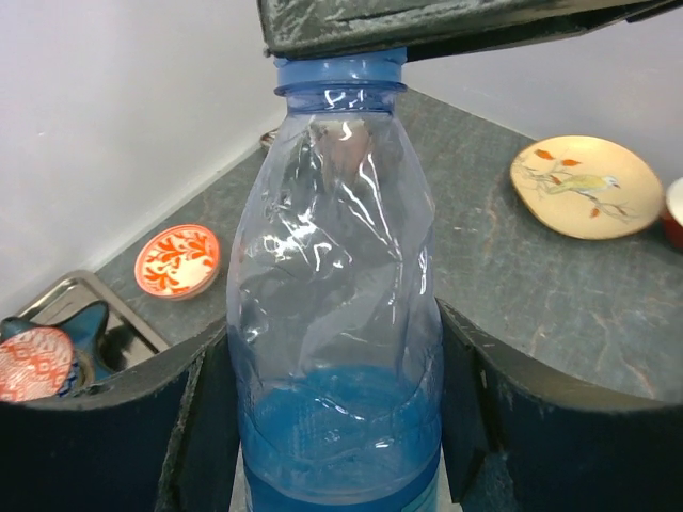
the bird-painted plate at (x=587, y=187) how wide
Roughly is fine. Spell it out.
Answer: One hundred ninety-seven millimetres.
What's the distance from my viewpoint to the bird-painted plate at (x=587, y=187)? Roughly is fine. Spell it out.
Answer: Six hundred eleven millimetres.
